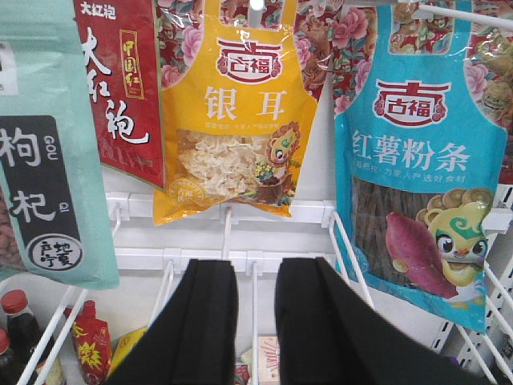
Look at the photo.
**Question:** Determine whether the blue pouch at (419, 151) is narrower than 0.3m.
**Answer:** Yes.

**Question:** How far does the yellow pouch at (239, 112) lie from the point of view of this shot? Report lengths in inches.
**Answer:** About 16.2in.

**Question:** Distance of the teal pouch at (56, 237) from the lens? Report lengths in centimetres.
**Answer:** About 23.7cm.

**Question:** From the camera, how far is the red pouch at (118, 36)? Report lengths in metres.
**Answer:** About 0.380m.

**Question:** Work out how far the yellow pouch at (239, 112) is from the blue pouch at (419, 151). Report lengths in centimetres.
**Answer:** About 19.2cm.

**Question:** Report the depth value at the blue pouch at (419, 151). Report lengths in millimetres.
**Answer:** About 413mm.

